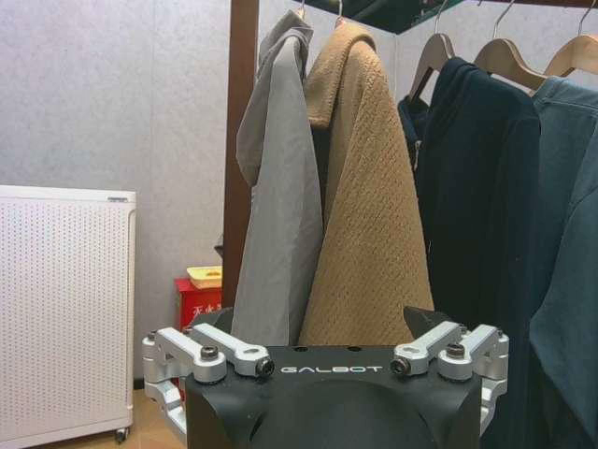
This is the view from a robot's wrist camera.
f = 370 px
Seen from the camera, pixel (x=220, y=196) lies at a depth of 2.01 meters.
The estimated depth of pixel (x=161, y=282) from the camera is 1.92 meters.
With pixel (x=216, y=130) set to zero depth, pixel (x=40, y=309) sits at -0.59 meters.
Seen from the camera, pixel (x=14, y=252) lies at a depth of 1.31 meters.
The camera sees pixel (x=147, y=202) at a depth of 1.85 meters.
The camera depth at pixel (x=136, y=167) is 1.81 meters.
